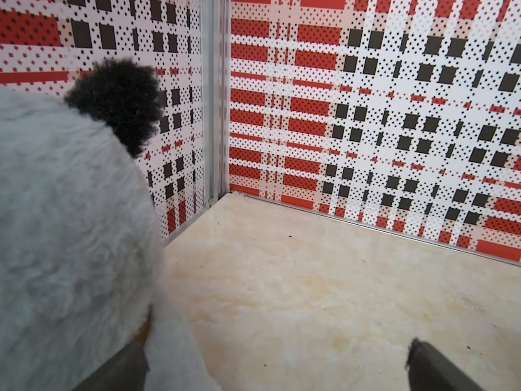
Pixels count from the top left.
> The plush panda at (5, 233): offset from the fingertips, in the hand frame? Round it.
left: 7 cm, up: 5 cm, back: 0 cm
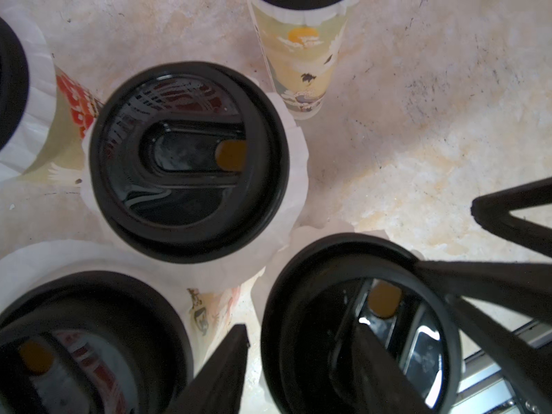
> The black lid at (188, 165): offset from the fingertips, in the hand frame? Round it.
left: 5 cm, up: 6 cm, forward: 3 cm
